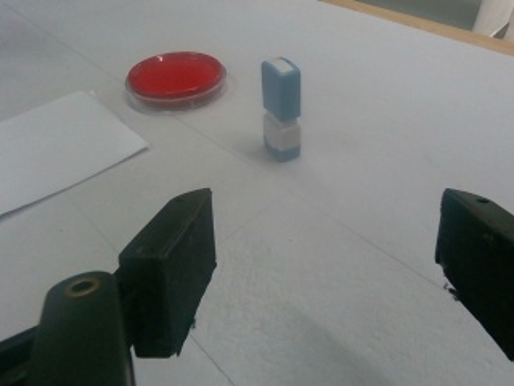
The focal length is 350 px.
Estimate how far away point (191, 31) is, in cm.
38.8
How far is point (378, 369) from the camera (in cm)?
13.8
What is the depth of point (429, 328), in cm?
15.0
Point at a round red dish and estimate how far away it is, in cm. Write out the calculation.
Location: (175, 78)
Edge pixels: (127, 83), (223, 74)
Span in pixels = √((223 − 127)² + (83 − 74)²) = 96 px
Real span ≈ 7.5 cm
Depth = focal length × real span / span in pixels = 350 × 7.5 / 96 = 27.3 cm
